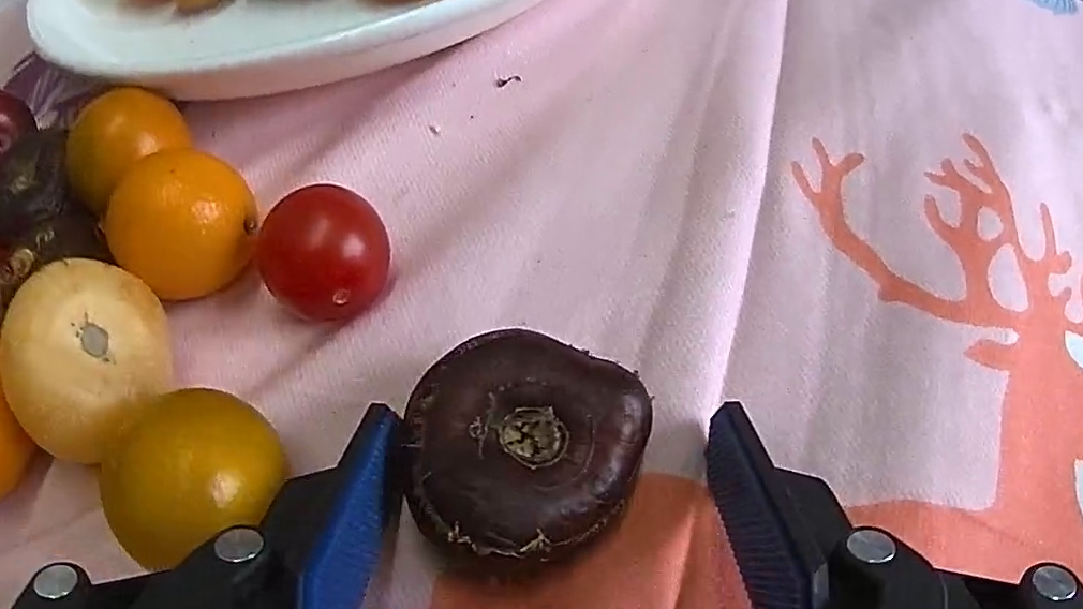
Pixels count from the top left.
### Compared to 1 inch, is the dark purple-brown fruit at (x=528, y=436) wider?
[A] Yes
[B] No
A

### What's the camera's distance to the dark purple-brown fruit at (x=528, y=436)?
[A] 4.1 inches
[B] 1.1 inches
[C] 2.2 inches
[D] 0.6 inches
A

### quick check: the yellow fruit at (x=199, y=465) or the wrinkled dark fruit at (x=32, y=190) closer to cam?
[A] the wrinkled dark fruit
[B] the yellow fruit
B

